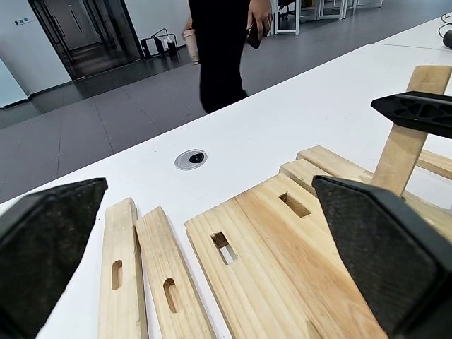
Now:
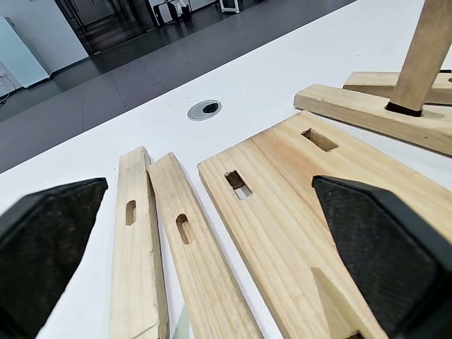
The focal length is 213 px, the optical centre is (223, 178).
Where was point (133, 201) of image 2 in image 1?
[120, 261]
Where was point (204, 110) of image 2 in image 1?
[190, 160]
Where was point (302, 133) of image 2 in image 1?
[280, 197]
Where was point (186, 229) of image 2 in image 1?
[174, 295]
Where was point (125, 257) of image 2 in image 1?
[111, 327]
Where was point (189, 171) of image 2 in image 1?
[177, 228]
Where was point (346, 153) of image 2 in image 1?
[317, 220]
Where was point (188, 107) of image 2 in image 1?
[175, 155]
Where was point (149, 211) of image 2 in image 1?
[136, 274]
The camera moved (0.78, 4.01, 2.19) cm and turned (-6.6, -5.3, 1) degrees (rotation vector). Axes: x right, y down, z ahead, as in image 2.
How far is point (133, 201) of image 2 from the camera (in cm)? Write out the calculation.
Same point in image 1: (120, 261)
Lens distortion: small
Without the rotation = (120, 261) rotated by (6.6, 5.3, -1) degrees = (148, 233)
Shift in y = 233 − 201 = 32 px
Pixels from centre = 233 − 178 = 55 px
Depth = (focal length × move down − pixels from centre × move ahead) / shift = (213 × 4.01 − 55 × 2.19) / 32 = (854.13 − 120.45) / 32 = 733.68 / 32 = 22.9 cm
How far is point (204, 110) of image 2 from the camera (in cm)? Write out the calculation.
Same point in image 1: (190, 160)
Lens distortion: small
Without the rotation = (190, 160) rotated by (6.6, 5.3, -1) degrees = (209, 136)
Shift in y = 136 − 110 = 26 px
Pixels from centre = 136 − 178 = -42 px
Depth = (focal length × move down − pixels from centre × move ahead) / shift = (213 × 4.01 − (-42) × 2.19) / 26 = (854.13 − (-91.98)) / 26 = 946.11 / 26 = 36.4 cm
